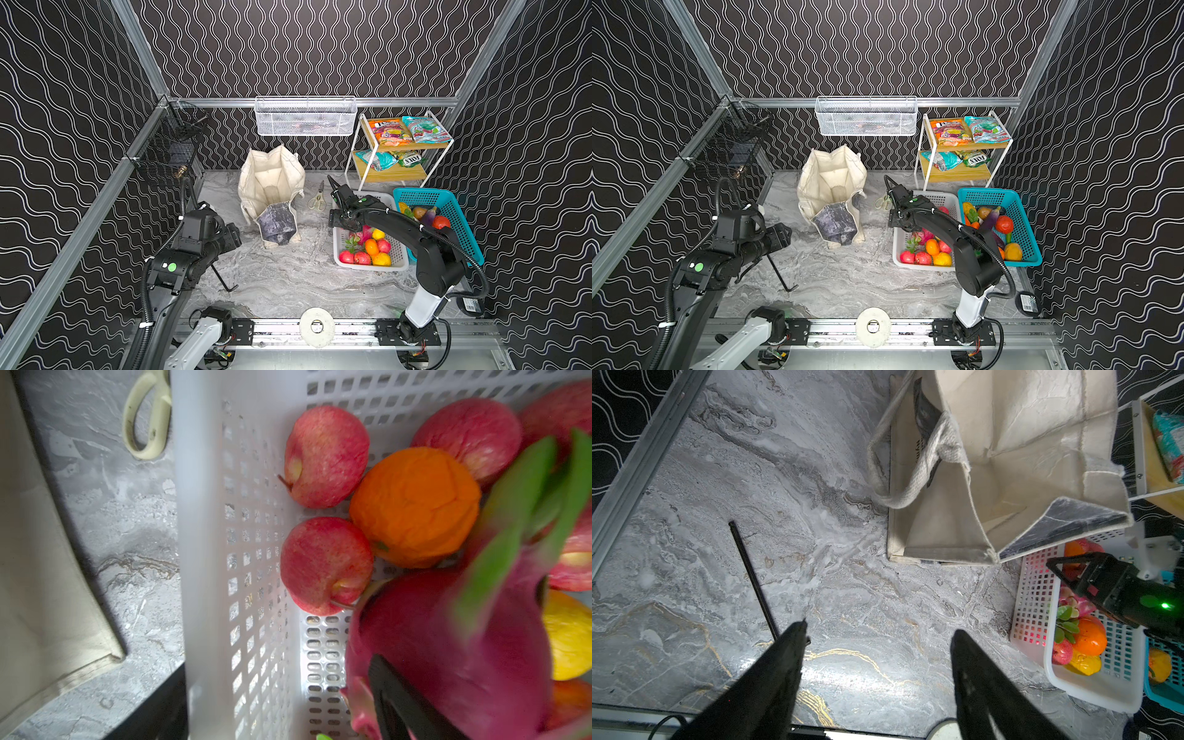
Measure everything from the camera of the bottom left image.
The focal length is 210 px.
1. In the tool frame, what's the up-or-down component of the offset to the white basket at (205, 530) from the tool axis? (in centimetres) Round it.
Roughly 6cm up.
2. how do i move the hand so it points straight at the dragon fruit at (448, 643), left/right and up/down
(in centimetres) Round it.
You'd go 7cm to the right and 2cm up.
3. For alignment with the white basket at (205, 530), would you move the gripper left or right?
The answer is left.
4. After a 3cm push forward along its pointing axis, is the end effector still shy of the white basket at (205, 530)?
no
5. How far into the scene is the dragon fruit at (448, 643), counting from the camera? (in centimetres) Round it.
That's 9cm.
